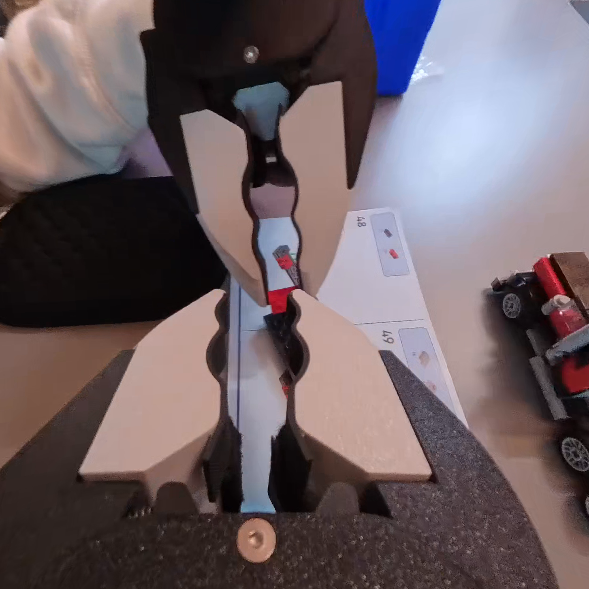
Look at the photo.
Prompt: i need the depth for the spot at pixel x=349, y=286
Use cm. Round it. Write numbers in words.
Response: Twenty-three centimetres.

Prompt: How far off is the spot at pixel x=166, y=370 from whoever took this picture in cm? Round it. Write numbers in words.
Response: Eight centimetres.

Prompt: How far is the spot at pixel x=35, y=377 located from the spot at pixel x=546, y=509 in cm? Round it. Write numbers in words.
Response: Twenty-nine centimetres.

Prompt: Give an estimate of the distance between the spot at pixel x=406, y=456 and the spot at pixel x=284, y=3. Use cm. Round it. Write numbers in words.
Response: Fifteen centimetres.

Prompt: how far away is the spot at pixel x=328, y=190 from the camera in this shot
Use cm. Round it. Write numbers in words.
Response: Fourteen centimetres.

Prompt: How far do you reckon the spot at pixel x=328, y=190 is from the spot at pixel x=349, y=286 in cm? Round it. Write numbers in words.
Response: Nine centimetres.

